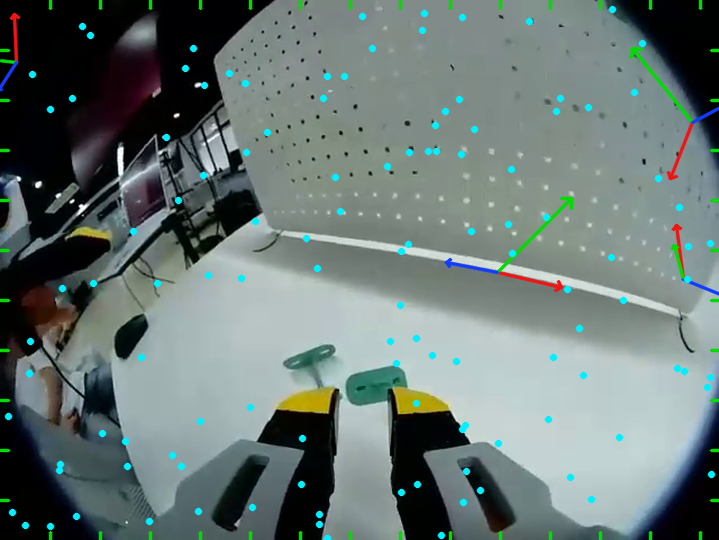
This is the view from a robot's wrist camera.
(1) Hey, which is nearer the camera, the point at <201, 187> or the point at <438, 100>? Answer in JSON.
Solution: {"result": "point at <438, 100>"}
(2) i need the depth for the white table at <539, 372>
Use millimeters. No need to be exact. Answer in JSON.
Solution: {"result_mm": 133}
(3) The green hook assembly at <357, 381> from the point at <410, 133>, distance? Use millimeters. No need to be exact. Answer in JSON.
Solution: {"result_mm": 217}
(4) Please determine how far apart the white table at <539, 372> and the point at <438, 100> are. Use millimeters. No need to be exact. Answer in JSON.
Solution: {"result_mm": 234}
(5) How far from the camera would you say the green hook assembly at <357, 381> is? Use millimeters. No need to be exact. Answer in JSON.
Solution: {"result_mm": 164}
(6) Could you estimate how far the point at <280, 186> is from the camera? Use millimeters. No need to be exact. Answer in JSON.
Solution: {"result_mm": 328}
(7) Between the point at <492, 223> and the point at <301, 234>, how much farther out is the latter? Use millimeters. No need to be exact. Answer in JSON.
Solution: {"result_mm": 188}
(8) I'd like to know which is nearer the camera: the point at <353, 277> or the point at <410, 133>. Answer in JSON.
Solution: {"result": "point at <410, 133>"}
